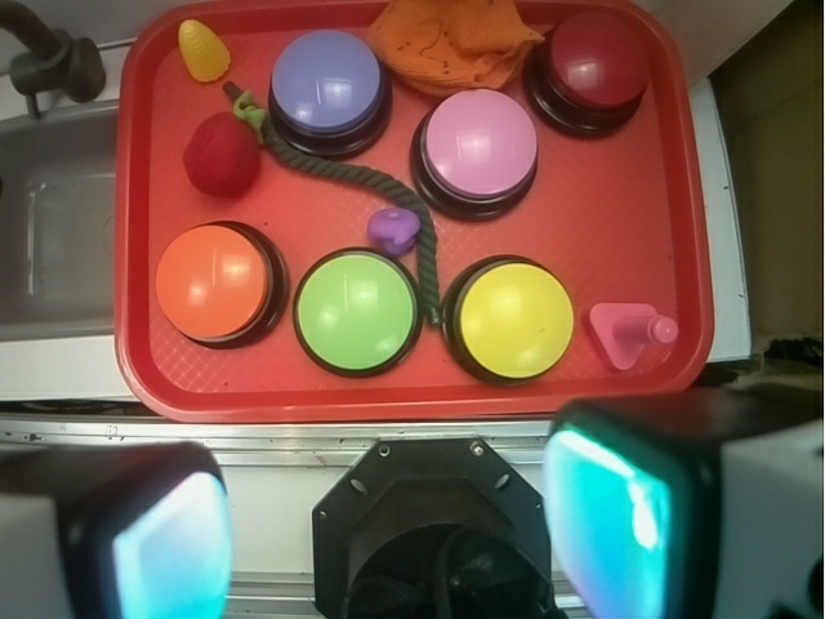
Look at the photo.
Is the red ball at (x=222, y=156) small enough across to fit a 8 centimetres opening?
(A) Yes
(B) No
(A)
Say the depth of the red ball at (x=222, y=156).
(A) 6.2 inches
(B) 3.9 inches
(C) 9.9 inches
(C)
